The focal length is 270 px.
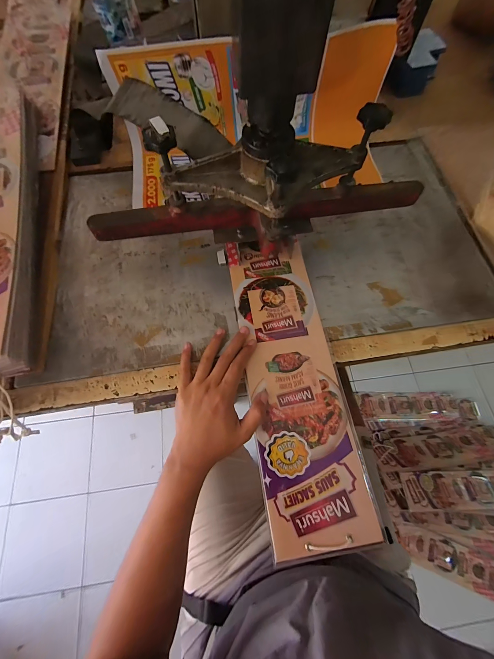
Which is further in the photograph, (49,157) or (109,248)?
(49,157)

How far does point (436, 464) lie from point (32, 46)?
1776 millimetres

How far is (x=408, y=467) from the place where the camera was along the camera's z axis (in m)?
0.995

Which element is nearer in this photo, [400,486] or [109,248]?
[109,248]

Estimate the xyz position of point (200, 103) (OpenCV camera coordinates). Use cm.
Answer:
(-8.4, -41.5, 49.1)

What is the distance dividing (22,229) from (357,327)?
1.695ft

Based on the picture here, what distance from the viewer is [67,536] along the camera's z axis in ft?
3.492

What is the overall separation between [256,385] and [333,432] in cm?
11.6

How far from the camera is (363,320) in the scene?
41.1cm

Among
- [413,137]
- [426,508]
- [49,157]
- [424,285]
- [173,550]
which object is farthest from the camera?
[426,508]

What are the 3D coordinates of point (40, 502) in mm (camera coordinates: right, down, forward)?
(-847, 710, 1098)

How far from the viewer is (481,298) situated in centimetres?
43.0

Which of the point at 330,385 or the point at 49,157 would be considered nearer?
the point at 330,385

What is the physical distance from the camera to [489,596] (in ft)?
3.365

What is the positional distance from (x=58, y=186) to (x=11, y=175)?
0.249ft

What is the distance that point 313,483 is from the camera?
326 millimetres

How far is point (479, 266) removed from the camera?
445 mm

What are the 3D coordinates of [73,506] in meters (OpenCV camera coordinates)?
(-0.709, 0.725, 1.094)

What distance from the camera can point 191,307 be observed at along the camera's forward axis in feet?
1.357

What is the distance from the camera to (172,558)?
34.1 cm

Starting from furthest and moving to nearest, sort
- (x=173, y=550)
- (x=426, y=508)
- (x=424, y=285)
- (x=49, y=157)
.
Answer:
(x=426, y=508)
(x=49, y=157)
(x=424, y=285)
(x=173, y=550)

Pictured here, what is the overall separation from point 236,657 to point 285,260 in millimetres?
514

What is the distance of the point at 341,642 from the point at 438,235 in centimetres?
56.8
